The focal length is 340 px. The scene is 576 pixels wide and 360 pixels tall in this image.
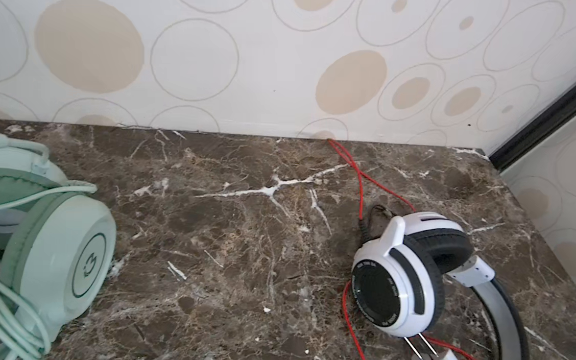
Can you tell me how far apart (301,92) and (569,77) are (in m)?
0.480

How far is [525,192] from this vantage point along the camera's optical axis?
29.09 inches

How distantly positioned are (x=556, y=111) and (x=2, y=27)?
33.15 inches

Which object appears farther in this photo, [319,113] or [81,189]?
[319,113]

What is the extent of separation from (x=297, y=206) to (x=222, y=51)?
205 millimetres

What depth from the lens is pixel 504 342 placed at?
1.463 feet

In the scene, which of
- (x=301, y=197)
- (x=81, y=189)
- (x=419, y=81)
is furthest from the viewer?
(x=419, y=81)

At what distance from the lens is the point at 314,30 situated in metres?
0.420

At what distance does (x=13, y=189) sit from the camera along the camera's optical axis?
243 millimetres

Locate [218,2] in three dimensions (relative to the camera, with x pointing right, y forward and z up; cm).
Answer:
(-7.4, 35.9, 17.3)

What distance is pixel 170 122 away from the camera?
454mm

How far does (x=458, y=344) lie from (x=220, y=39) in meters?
0.447

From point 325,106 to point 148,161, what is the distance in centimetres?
26.6

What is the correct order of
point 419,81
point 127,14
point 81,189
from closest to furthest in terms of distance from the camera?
1. point 81,189
2. point 127,14
3. point 419,81

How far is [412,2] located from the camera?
43.0 centimetres

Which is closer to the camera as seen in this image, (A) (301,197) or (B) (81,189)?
(B) (81,189)

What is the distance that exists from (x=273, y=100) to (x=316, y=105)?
0.072 meters

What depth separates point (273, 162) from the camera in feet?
1.622

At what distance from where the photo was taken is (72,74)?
0.366 meters

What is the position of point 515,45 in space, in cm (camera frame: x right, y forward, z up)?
(32.6, 53.5, 18.1)

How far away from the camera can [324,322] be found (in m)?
0.384

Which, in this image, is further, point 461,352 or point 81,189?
point 461,352

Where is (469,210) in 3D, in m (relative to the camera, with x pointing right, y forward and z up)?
(0.299, 0.602, -0.048)
